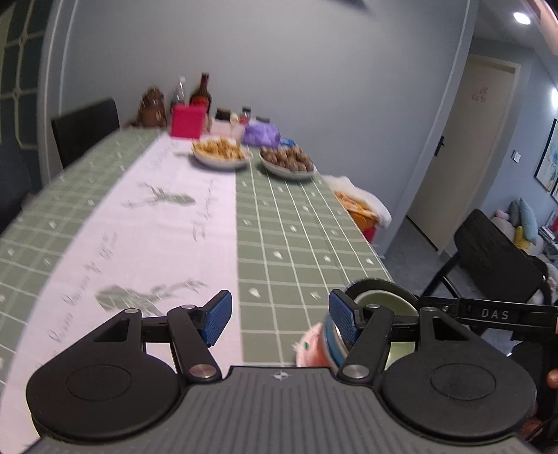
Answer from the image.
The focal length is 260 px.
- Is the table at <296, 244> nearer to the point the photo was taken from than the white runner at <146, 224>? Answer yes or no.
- no
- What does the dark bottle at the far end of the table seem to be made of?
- It seems to be made of glass.
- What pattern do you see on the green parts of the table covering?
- The green parts have rows of small, light-coloured motifs.
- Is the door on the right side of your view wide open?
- No, it looks closed.
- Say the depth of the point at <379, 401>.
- about 4.8 cm
